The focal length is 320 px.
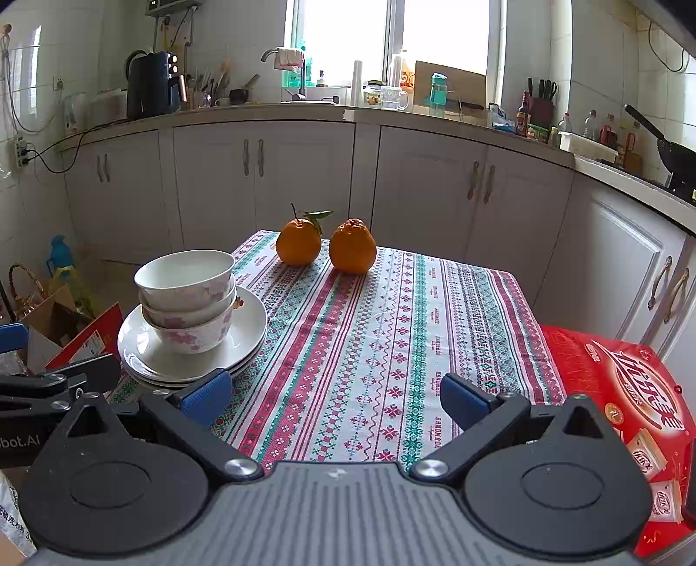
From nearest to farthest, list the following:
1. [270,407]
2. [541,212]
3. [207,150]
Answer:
[270,407] → [541,212] → [207,150]

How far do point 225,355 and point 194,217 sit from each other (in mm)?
1156

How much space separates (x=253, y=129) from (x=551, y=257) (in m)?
1.28

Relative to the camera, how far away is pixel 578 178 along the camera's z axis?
892 mm

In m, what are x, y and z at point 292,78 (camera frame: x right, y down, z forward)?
(-0.219, -1.094, 1.330)

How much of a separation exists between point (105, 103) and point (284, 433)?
69.01 inches

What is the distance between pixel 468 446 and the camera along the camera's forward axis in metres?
0.07

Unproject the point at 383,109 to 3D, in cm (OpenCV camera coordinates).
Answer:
(15.5, -63.0, 94.2)

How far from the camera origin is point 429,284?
0.56 meters

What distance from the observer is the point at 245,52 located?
1.27 metres

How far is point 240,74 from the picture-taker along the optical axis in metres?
1.33

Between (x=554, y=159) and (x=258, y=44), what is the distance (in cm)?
147.3

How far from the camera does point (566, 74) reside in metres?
0.91

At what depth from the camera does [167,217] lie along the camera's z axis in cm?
130.8

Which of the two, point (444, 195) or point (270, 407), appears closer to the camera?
point (270, 407)

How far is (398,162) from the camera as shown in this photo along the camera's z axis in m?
1.06

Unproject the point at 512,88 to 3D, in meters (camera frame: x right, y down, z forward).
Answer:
(0.871, -1.048, 1.181)

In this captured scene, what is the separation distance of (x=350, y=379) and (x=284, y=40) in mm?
1661

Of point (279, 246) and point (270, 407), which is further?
point (279, 246)

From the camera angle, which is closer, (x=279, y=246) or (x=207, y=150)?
(x=279, y=246)

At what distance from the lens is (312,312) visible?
18.19 inches

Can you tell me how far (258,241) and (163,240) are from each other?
39.50 inches

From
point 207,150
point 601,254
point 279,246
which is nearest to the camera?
point 279,246
